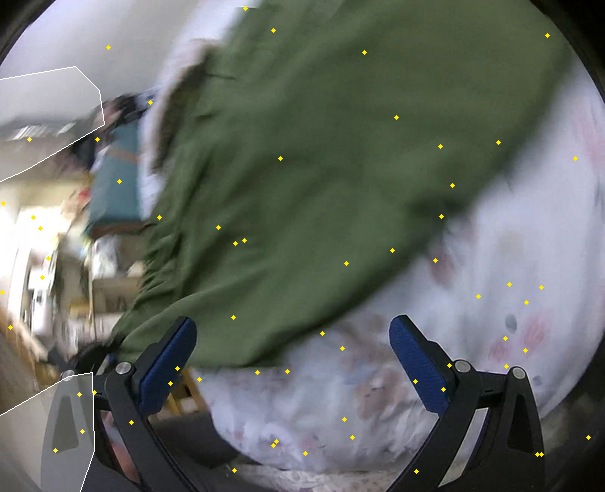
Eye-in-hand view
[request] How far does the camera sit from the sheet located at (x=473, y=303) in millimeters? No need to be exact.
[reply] 90 mm
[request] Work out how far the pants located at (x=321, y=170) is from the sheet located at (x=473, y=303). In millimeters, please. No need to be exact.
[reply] 126 mm
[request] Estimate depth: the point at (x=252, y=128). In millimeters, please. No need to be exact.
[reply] 185 mm
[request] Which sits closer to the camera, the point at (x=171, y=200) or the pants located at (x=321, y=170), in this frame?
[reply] the pants located at (x=321, y=170)
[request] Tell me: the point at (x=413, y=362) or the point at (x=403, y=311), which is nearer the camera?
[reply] the point at (x=413, y=362)
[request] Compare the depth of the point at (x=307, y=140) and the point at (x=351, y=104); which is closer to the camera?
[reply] the point at (x=351, y=104)
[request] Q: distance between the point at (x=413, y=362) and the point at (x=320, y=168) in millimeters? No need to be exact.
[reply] 132 mm
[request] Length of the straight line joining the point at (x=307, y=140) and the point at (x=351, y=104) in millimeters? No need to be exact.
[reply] 42 mm
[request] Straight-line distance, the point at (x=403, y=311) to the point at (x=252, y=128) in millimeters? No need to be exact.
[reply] 187 mm
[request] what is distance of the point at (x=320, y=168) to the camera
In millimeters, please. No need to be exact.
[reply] 154 mm
